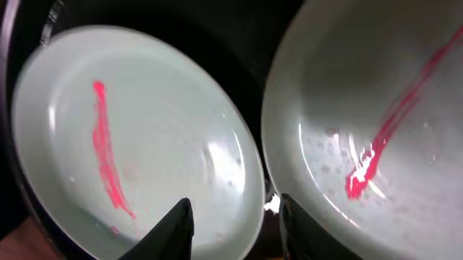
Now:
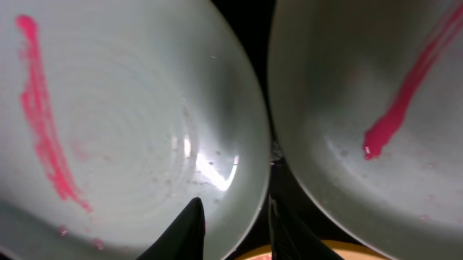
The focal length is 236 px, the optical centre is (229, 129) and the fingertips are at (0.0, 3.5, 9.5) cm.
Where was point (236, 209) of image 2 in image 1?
[244, 229]
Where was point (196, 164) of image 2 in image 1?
[213, 190]
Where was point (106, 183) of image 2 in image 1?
[146, 198]
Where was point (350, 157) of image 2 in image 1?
[336, 196]
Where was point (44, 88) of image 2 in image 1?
[107, 129]
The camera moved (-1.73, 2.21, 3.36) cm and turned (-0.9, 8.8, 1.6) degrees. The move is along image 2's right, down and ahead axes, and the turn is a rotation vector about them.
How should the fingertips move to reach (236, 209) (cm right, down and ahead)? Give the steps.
In image 1: (244, 229)
Lens distortion: small
With the camera's turn undone = (244, 229) rotated by (0.9, -8.8, -1.6) degrees = (210, 225)
Disparity in x = 210 - 236 = -26 px
Pixels from centre = 210 - 229 = -19 px
Depth = (focal length * move right - pixels from centre * move ahead) / disparity = (236 * (-1.73) - (-19) * 3.36) / (-26) = (-408.28 - (-63.84)) / (-26) = -344.44 / (-26) = 13.2 cm
Right of the camera = (x - centre x) * depth / focal length = (236 - 229) * 13.2 / 236 = 0.4 cm
Down from the camera = (y - centre y) * depth / focal length = (209 - 129) * 13.2 / 236 = 4.5 cm
Offset = (right, down, depth) - fingertips = (0.4, 4.5, 13.2) - (0.0, 3.5, 9.5) = (0.4, 1.0, 3.7) cm
Between the fingers? no
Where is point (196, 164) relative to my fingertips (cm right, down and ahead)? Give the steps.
In image 1: (213, 190)
Lens distortion: small
With the camera's turn undone = (213, 190) rotated by (0.9, -8.8, -1.6) degrees = (178, 188)
Disparity in y = 188 - 164 = 24 px
Pixels from centre = 188 - 129 = 59 px
Depth = (focal length * move down - pixels from centre * move ahead) / disparity = (236 * 2.21 - 59 * 3.36) / 24 = (521.56 - 198.24) / 24 = 323.32 / 24 = 13.5 cm
Right of the camera = (x - centre x) * depth / focal length = (196 - 229) * 13.5 / 236 = -1.9 cm
Down from the camera = (y - centre y) * depth / focal length = (164 - 129) * 13.5 / 236 = 2.0 cm
Offset = (right, down, depth) - fingertips = (-1.9, 2.0, 13.5) - (0.0, 3.5, 9.5) = (-1.9, -1.5, 4.0) cm
Between the fingers? no
